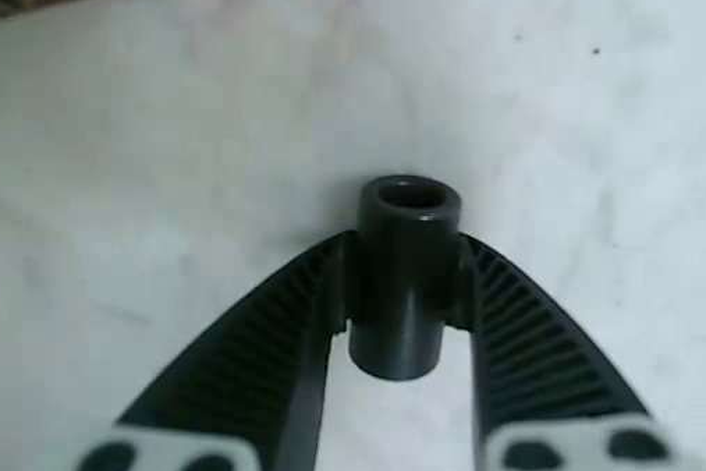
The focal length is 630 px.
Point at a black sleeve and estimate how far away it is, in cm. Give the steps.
Pixel: (404, 276)
Opposite edges: (405, 380), (418, 175)
Apparent span = √((418 − 405)² + (380 − 175)²) = 205 px
Real span ≈ 4.1 cm
Distance from the camera = focal length × real span / apparent span = 630 × 4.1 / 205 = 12.6 cm
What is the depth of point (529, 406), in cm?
8.6
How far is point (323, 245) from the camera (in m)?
0.12
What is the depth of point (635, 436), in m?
0.08
